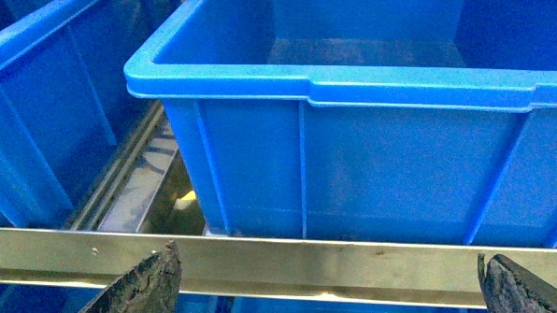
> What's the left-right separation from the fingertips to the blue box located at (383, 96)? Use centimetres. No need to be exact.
right by 4cm
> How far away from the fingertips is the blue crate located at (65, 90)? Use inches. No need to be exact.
14in
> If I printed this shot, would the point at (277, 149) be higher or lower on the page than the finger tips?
higher
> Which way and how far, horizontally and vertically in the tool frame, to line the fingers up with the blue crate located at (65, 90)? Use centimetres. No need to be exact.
left by 22cm, then down by 3cm
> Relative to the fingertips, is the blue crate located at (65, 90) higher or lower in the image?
higher
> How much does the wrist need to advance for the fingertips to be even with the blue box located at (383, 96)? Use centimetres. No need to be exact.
12cm
